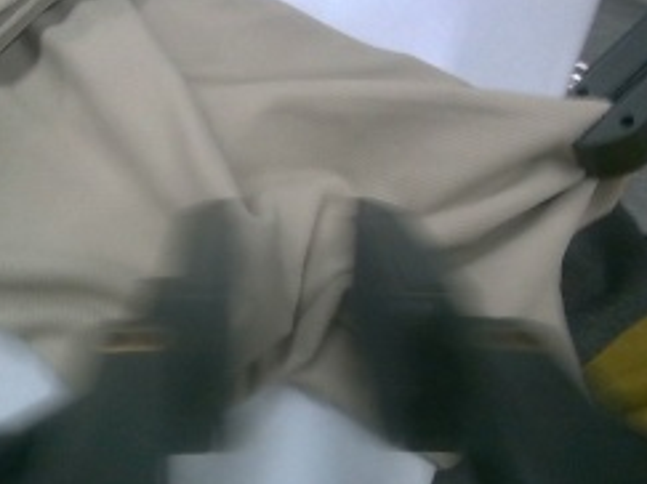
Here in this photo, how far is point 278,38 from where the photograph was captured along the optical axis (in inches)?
6.79

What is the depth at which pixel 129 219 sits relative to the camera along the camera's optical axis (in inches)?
4.70

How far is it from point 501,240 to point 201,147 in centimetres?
7.4

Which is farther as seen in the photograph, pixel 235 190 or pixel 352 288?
pixel 235 190

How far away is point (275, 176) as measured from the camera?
13.4 cm

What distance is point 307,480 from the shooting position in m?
0.13

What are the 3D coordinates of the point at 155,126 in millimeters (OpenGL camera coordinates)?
(-41, 28, -136)

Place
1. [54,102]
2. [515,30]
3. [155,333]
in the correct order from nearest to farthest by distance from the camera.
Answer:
[155,333], [54,102], [515,30]

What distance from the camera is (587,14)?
228 mm

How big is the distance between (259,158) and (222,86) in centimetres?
3.3

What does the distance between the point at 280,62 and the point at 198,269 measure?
104 millimetres

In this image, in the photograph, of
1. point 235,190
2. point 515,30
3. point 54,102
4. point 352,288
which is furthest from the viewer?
point 515,30

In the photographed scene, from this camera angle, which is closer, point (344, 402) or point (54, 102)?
point (344, 402)

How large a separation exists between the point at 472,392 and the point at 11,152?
0.12 meters

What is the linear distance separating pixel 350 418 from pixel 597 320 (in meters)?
0.18

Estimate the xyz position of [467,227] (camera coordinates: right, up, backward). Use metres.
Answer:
(0.031, 0.003, -0.134)

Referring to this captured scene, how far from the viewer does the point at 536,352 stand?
0.231ft

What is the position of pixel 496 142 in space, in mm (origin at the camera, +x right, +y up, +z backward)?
(37, 22, -134)

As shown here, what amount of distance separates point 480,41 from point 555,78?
0.03m

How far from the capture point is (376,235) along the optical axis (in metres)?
0.10

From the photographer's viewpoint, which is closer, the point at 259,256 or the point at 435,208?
the point at 259,256

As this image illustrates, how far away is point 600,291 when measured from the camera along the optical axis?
10.85 inches

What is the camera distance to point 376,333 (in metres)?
0.09
